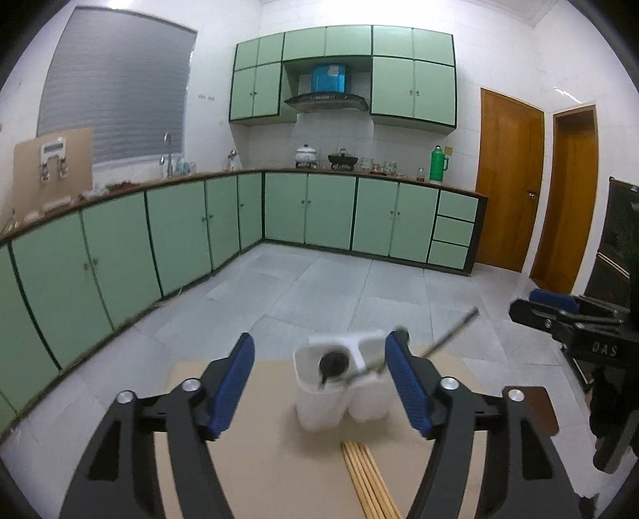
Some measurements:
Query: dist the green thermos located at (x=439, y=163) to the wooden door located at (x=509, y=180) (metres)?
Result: About 1.06 m apart.
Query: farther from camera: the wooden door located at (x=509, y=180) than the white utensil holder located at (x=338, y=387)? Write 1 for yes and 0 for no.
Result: 1
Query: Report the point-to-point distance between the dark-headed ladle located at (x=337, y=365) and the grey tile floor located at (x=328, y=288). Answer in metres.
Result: They're about 1.46 m apart.
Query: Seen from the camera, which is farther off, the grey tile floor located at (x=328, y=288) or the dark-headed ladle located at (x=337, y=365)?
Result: My answer is the grey tile floor.
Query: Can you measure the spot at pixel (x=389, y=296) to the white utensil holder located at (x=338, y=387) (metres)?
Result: About 1.51 m apart.
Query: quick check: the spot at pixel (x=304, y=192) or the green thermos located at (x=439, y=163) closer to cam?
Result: Looks like the green thermos located at (x=439, y=163).
